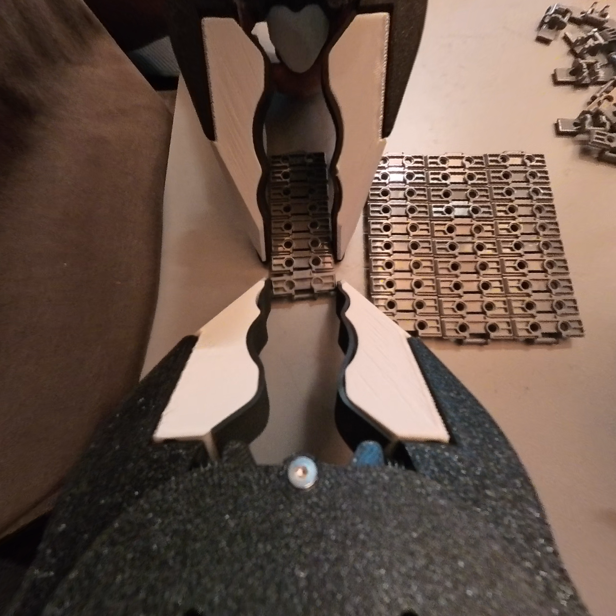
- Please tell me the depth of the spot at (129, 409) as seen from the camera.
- Approximately 0.068 metres.
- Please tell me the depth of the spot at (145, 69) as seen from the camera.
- Approximately 0.290 metres.
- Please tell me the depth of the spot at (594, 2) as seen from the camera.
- Approximately 0.195 metres.
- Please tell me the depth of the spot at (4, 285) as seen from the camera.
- Approximately 0.121 metres.
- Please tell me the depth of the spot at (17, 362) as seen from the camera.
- Approximately 0.119 metres.
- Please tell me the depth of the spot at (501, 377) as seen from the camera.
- Approximately 0.145 metres.
